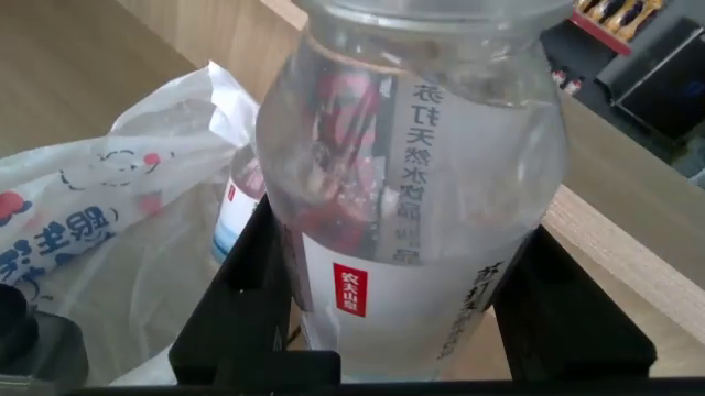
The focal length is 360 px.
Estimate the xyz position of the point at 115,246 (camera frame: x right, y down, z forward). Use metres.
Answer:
(-0.221, 0.048, 0.337)

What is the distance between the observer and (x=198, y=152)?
386 millimetres

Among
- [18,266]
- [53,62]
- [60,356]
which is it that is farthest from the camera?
[53,62]

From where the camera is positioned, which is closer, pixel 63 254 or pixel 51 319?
pixel 51 319

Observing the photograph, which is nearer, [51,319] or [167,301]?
[51,319]

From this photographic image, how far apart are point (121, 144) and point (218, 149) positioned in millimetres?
95

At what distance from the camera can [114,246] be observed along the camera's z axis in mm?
336

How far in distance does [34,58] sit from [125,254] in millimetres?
308

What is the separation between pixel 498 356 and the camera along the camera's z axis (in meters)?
0.388

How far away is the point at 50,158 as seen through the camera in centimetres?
29.0

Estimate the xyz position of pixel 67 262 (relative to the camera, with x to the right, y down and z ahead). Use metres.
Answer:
(-0.247, 0.058, 0.313)

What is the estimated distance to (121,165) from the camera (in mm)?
333

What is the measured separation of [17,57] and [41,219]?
0.279 m

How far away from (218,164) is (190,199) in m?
0.050

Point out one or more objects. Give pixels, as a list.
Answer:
- water bottle [413,187]

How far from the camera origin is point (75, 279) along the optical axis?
0.308 metres

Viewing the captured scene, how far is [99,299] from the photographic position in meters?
0.305

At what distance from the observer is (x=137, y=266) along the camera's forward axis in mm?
333
